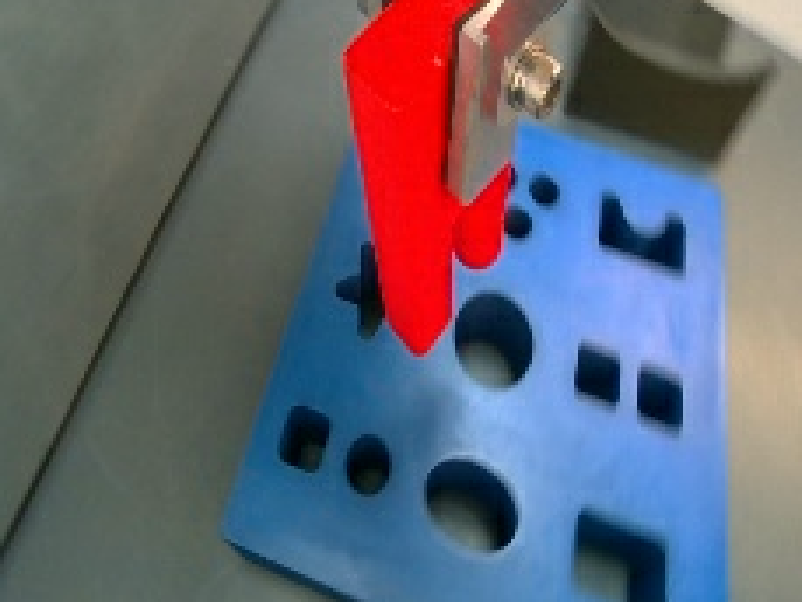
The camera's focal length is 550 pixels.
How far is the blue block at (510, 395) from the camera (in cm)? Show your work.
Physical size: about 22.3 cm
Edges: (293, 323), (722, 466)
Size in the image = sqrt((722 - 293)^2 + (466 - 323)^2) = 452 px
Depth = focal length * physical size / size in the image = 550 * 22.3 / 452 = 27.1 cm
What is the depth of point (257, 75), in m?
0.430
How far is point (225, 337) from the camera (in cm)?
34.2
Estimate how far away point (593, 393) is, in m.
0.313
